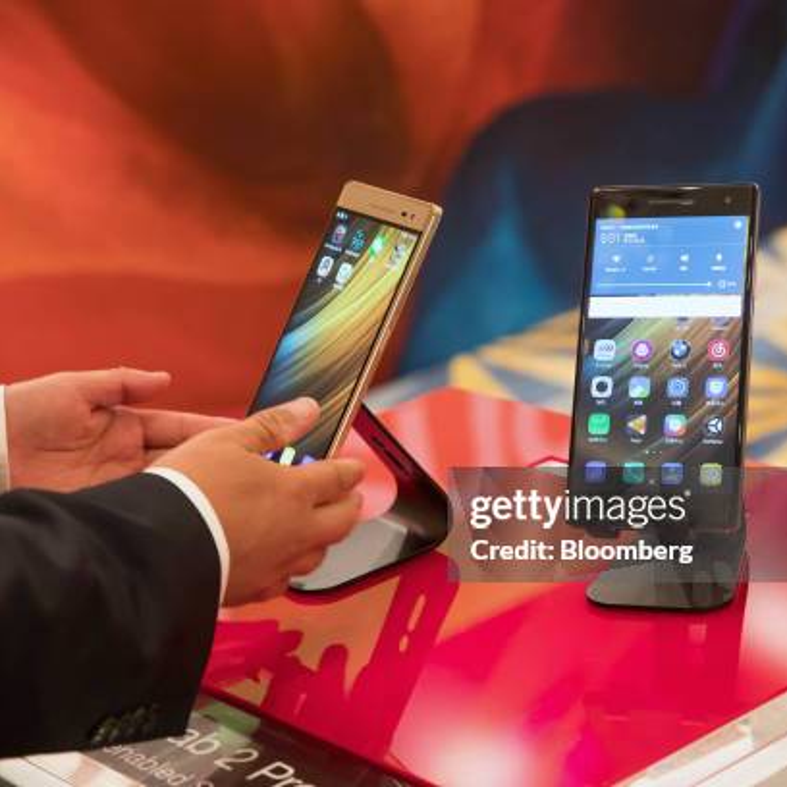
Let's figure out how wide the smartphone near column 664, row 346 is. Best guess: 9.2 centimetres.
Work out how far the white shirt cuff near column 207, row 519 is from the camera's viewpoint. Depth: 96.4 centimetres.
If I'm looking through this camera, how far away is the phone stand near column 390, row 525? Maybe 124.0 centimetres.
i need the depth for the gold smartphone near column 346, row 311 About 117.6 centimetres.
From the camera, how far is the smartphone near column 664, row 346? Around 118.2 centimetres.
